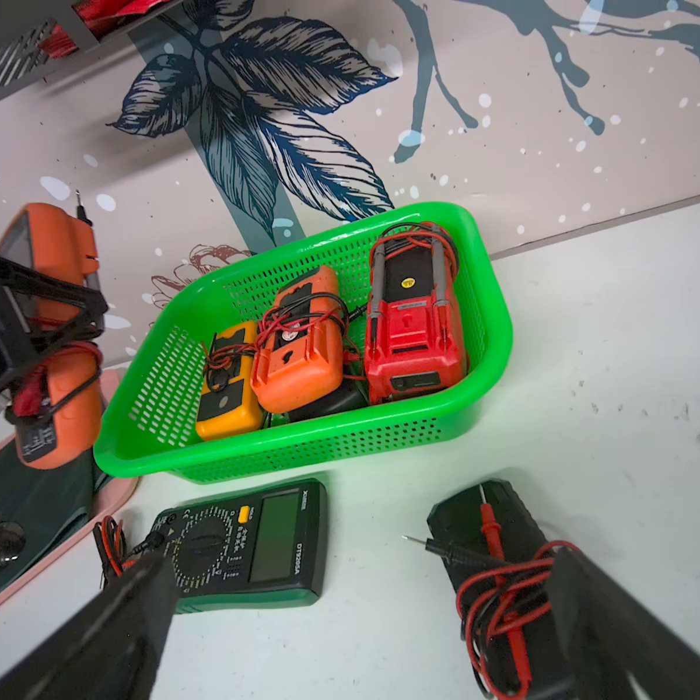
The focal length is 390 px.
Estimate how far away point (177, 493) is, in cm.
41.2
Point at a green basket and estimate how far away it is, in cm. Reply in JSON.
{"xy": [148, 441], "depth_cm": 39.6}
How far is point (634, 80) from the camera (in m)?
0.423
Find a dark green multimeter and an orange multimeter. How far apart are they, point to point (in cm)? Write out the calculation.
Dark green multimeter: at (245, 545), depth: about 31.7 cm
Orange multimeter: at (300, 358), depth: about 33.7 cm
Difference in the image plane: about 14.6 cm
Depth difference = 33.7 - 31.7 = 2.0 cm
Straight-line distance = sqrt(difference in the image plane^2 + depth difference^2) = sqrt(14.6^2 + 2.0^2) = 14.7 cm
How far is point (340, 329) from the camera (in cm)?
38.5
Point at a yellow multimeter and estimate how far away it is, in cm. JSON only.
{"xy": [230, 414], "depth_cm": 40.3}
